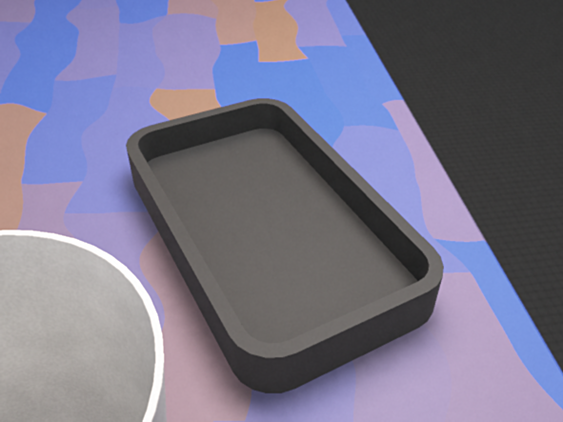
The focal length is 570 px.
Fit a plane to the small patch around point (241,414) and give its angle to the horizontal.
0 degrees.
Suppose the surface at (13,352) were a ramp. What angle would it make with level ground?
84 degrees.
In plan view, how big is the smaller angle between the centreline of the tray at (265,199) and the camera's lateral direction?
62 degrees.
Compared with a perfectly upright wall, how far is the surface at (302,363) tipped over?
0 degrees.
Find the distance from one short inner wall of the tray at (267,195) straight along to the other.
14.0 cm.
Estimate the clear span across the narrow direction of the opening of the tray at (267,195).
7.7 cm.
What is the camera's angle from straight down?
48 degrees.
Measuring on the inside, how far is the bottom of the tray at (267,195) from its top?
1.6 cm.
